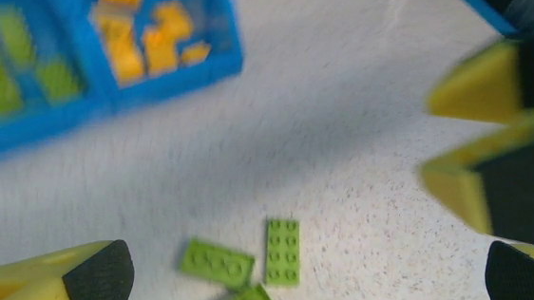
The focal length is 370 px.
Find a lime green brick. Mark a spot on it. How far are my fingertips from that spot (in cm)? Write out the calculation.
Where the fingertips would meet: at (309, 261), depth ≈ 9.3 cm
Lime green brick: at (281, 233), depth ≈ 36.8 cm
Ahead = object depth − fingertip depth = 36.8 − 9.3 = 27.5 cm
Right of the fingertips ≈ -2.3 cm
Down from the fingertips ≈ 7.2 cm
Total distance = √(ahead² + right² + down²) = √(27.5² + (-2.3)² + 7.2²) = 28.5 cm
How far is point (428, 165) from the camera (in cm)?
17.8
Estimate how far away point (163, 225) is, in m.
0.354
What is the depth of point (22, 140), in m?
0.338
